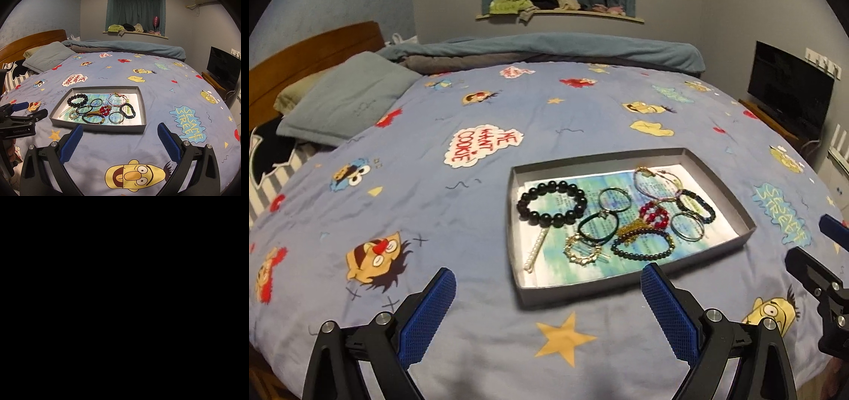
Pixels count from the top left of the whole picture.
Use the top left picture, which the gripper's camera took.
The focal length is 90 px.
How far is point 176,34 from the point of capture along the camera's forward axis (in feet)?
5.088

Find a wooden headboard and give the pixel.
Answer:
(33, 37)

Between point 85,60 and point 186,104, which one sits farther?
point 85,60

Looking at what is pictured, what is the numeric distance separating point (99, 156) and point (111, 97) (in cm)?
22.9

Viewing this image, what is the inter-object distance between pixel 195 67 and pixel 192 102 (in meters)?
2.350

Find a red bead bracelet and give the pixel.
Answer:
(105, 111)

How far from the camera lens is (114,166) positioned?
167 millimetres

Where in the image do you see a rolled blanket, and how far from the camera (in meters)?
(128,47), 1.067 meters

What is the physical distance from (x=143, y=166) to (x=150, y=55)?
118.0 cm

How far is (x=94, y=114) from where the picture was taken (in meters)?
0.292

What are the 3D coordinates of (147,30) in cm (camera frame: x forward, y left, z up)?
(211.5, -84.4, 203.8)

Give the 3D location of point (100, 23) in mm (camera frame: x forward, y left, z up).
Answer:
(1722, 483, 1919)

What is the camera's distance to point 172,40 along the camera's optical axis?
1.688 m

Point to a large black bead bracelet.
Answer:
[78, 100]

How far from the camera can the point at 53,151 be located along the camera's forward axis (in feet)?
0.172

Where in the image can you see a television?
(222, 66)

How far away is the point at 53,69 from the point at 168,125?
0.927 m

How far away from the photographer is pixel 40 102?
33.5cm

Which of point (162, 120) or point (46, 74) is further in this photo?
point (46, 74)

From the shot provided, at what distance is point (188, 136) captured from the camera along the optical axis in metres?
0.204

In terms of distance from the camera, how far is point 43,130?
0.225 m

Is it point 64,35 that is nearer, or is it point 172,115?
point 172,115

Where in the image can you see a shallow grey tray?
[141, 102]
